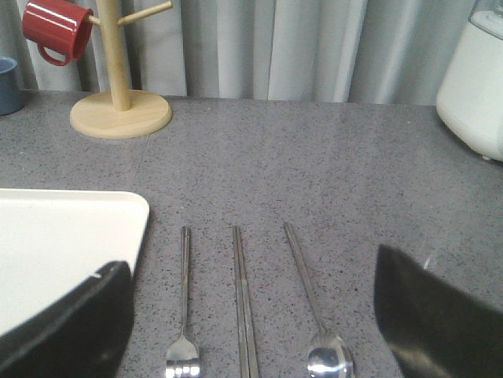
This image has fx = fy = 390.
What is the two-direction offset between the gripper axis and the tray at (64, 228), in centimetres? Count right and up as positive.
-19.5, -11.7
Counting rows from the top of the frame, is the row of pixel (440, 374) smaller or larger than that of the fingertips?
larger
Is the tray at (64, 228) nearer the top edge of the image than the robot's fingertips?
yes
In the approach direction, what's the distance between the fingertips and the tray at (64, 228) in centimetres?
25.8
